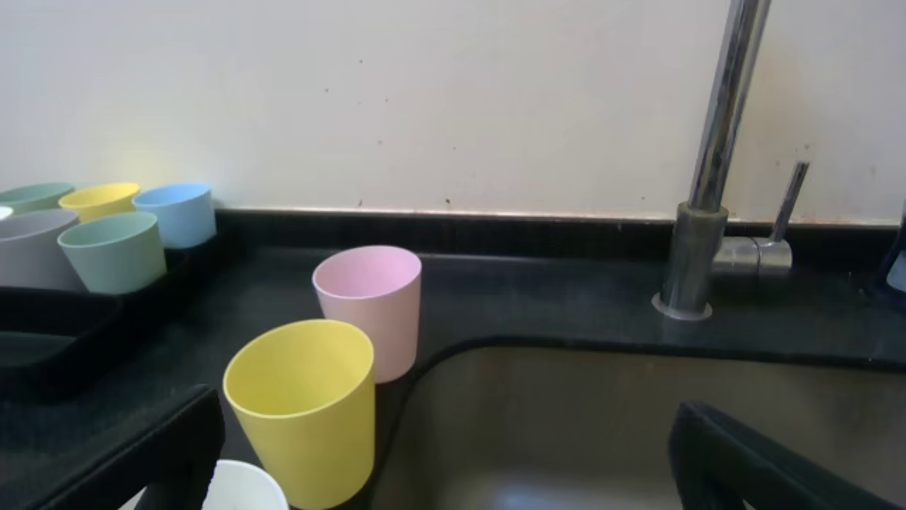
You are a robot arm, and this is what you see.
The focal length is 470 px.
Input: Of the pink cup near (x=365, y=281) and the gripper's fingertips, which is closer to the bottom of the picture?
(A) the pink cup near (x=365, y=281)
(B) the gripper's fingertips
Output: B
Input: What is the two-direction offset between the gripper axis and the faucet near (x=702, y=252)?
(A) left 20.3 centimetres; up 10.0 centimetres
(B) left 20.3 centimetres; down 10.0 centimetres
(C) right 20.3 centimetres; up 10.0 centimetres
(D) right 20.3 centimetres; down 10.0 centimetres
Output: D
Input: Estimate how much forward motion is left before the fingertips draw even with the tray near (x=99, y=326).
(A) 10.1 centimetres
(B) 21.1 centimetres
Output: B
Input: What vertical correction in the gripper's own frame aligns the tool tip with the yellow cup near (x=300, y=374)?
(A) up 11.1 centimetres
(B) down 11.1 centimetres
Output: B
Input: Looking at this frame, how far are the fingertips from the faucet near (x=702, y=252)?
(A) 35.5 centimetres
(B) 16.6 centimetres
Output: A
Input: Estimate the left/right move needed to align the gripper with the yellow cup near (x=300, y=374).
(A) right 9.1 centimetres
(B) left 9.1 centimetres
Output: B
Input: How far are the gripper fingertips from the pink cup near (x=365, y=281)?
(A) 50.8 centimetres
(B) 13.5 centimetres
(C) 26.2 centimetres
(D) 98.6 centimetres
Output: C
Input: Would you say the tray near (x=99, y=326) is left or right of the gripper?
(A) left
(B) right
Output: A
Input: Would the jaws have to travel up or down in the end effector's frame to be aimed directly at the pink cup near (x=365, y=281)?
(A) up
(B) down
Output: B
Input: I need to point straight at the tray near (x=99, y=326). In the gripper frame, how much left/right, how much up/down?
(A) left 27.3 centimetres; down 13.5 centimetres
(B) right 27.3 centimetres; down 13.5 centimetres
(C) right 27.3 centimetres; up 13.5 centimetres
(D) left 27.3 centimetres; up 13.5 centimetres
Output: A
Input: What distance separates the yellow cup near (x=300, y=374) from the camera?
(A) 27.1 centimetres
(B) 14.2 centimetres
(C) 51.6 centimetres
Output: A
